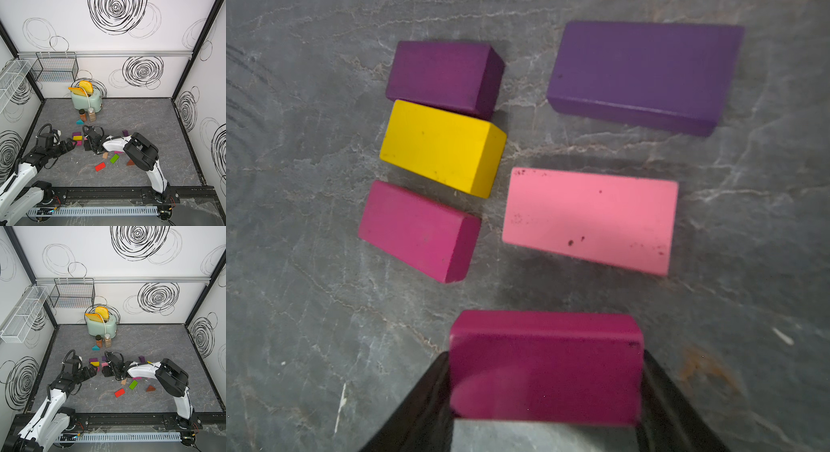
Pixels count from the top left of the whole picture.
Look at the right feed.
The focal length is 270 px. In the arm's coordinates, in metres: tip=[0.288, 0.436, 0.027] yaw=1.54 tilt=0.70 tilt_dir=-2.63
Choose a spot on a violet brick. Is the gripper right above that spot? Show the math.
Violet brick: pixel (646, 71)
Going straight down, the gripper lands at: (544, 363)
Offset right in the image ~ 0.036 m
Offset up in the image ~ 0.095 m
Image right, in the arm's axes = (cos(yaw), sin(yaw)) = (cos(1.54), sin(1.54)) = (0.031, 1.000)
Image up, in the arm's axes = (-sin(yaw), cos(yaw)) = (-1.000, 0.031)
Move = offset right * image right + offset up * image up = 0.036 * (0.031, 1.000) + 0.095 * (-1.000, 0.031) = (-0.094, 0.039) m
Goal = tip + move = (0.288, 0.436) + (-0.094, 0.039) = (0.194, 0.475) m
Length of the move = sqrt((-0.094)**2 + 0.039**2) = 0.102 m
Lined up (within 0.02 m)? 0.102 >= 0.02, so no
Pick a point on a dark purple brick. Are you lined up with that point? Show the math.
Dark purple brick: pixel (444, 77)
Going straight down, the gripper lands at: (544, 363)
Offset right in the image ~ -0.050 m
Offset up in the image ~ 0.111 m
Image right, in the arm's axes = (cos(yaw), sin(yaw)) = (cos(1.54), sin(1.54)) = (0.031, 1.000)
Image up, in the arm's axes = (-sin(yaw), cos(yaw)) = (-1.000, 0.031)
Move = offset right * image right + offset up * image up = -0.050 * (0.031, 1.000) + 0.111 * (-1.000, 0.031) = (-0.113, -0.047) m
Goal = tip + move = (0.288, 0.436) + (-0.113, -0.047) = (0.175, 0.389) m
Length of the move = sqrt((-0.113)**2 + (-0.047)**2) = 0.122 m
Lined up (within 0.02 m)? 0.122 >= 0.02, so no
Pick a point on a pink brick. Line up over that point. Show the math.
Pink brick: pixel (590, 219)
Going straight down, the gripper lands at: (544, 363)
Offset right in the image ~ 0.017 m
Offset up in the image ~ 0.048 m
Image right, in the arm's axes = (cos(yaw), sin(yaw)) = (cos(1.54), sin(1.54)) = (0.031, 1.000)
Image up, in the arm's axes = (-sin(yaw), cos(yaw)) = (-1.000, 0.031)
Move = offset right * image right + offset up * image up = 0.017 * (0.031, 1.000) + 0.048 * (-1.000, 0.031) = (-0.047, 0.018) m
Goal = tip + move = (0.288, 0.436) + (-0.047, 0.018) = (0.241, 0.454) m
Length of the move = sqrt((-0.047)**2 + 0.018**2) = 0.050 m
Lined up before moving (within 0.02 m)? 0.050 >= 0.02, so no
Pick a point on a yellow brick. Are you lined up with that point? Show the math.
Yellow brick: pixel (440, 146)
Going straight down, the gripper lands at: (544, 363)
Offset right in the image ~ -0.052 m
Offset up in the image ~ 0.080 m
Image right, in the arm's axes = (cos(yaw), sin(yaw)) = (cos(1.54), sin(1.54)) = (0.031, 1.000)
Image up, in the arm's axes = (-sin(yaw), cos(yaw)) = (-1.000, 0.031)
Move = offset right * image right + offset up * image up = -0.052 * (0.031, 1.000) + 0.080 * (-1.000, 0.031) = (-0.082, -0.050) m
Goal = tip + move = (0.288, 0.436) + (-0.082, -0.050) = (0.206, 0.386) m
Length of the move = sqrt((-0.082)**2 + (-0.050)**2) = 0.096 m
Lined up (within 0.02 m)? 0.096 >= 0.02, so no
